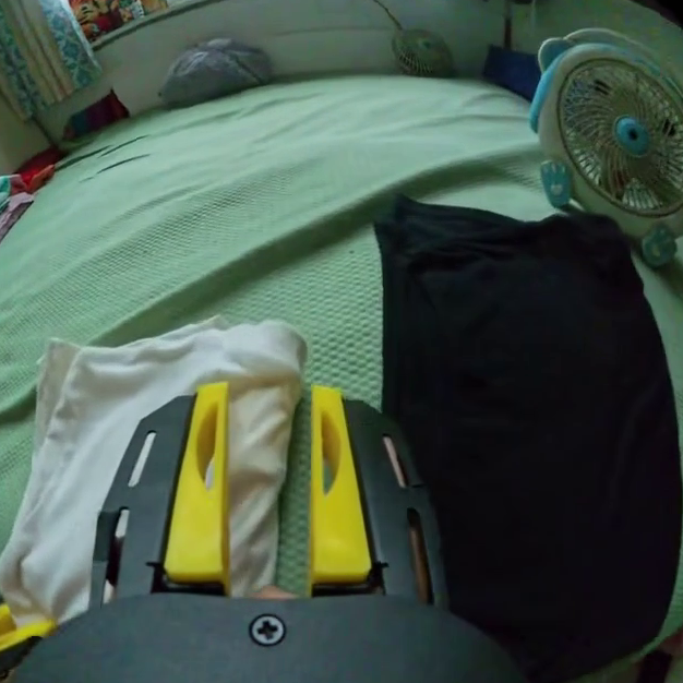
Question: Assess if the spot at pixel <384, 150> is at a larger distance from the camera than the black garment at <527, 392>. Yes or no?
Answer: Yes

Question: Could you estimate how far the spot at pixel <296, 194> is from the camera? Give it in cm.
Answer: About 39.7 cm

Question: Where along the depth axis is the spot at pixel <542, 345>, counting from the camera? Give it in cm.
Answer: About 23.6 cm

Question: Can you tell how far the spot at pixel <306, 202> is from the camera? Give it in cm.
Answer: About 38.3 cm

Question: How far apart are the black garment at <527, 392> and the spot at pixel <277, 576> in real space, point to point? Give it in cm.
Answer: About 22.2 cm

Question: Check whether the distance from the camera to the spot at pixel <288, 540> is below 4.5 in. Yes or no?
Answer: No

